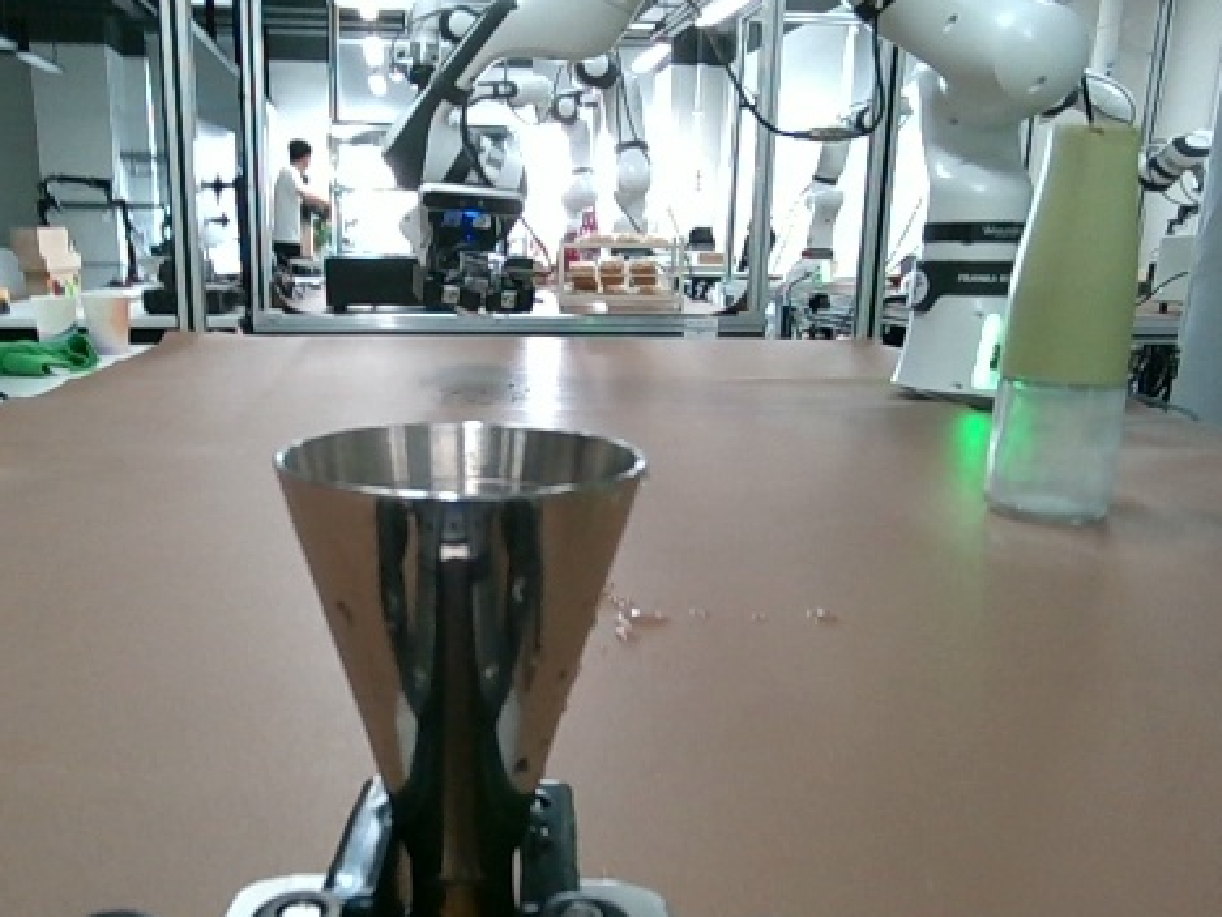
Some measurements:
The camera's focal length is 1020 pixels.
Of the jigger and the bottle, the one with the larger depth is the bottle.
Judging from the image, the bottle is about 9.0 inches long.
